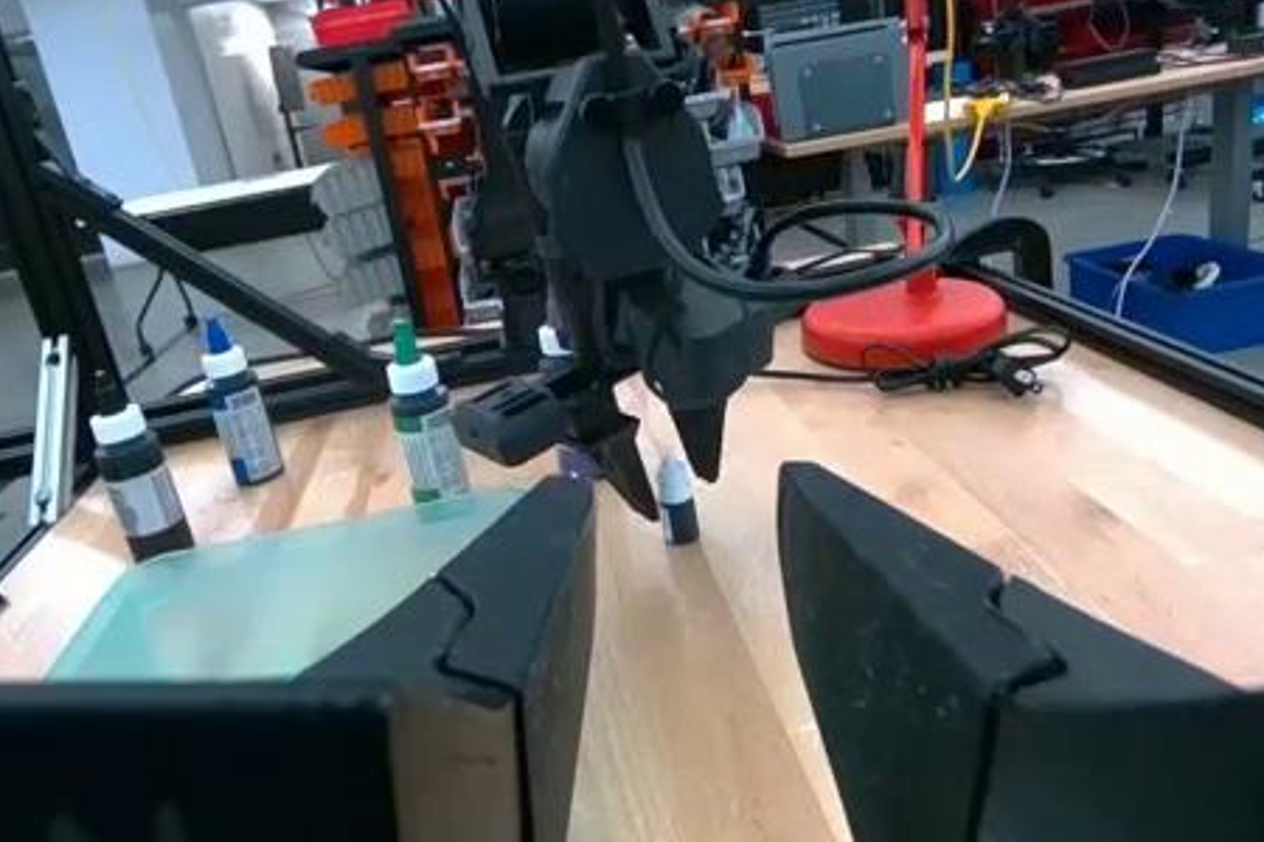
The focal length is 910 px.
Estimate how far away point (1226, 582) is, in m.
0.360
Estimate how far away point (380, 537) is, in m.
0.422
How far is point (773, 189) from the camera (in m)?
2.377
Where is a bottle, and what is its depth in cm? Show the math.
Position in the image: (237, 402)
Edge pixels: (209, 318), (262, 481)
Apparent span = sqrt((262 - 209)**2 + (481 - 318)**2) = 171 px
Real span ~ 11.6 cm
Depth = focal length * real span / apparent span = 910 * 11.6 / 171 = 61.7 cm
